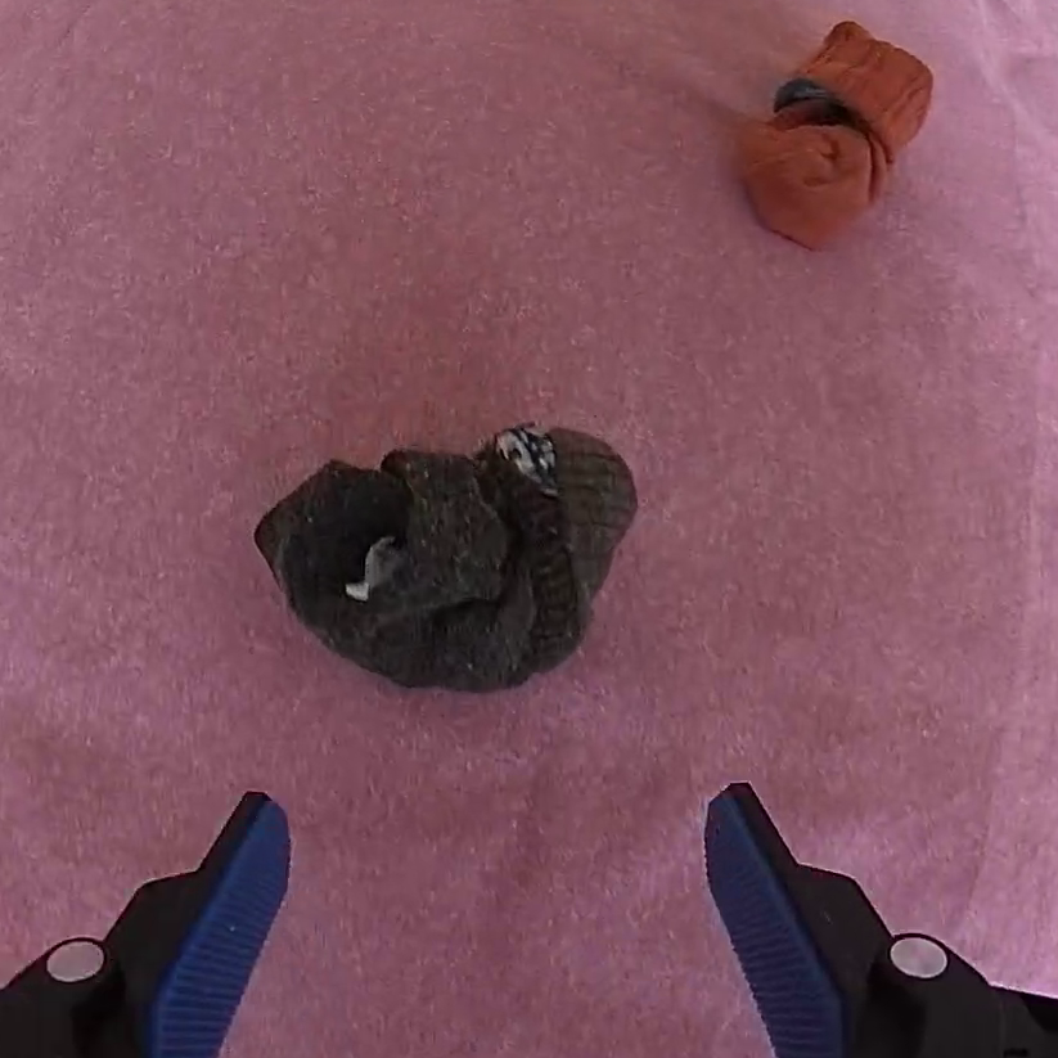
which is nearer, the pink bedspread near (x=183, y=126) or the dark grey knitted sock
When the pink bedspread and the dark grey knitted sock are compared by distance to the camera, the closer is the dark grey knitted sock.
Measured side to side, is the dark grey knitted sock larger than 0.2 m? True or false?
False.
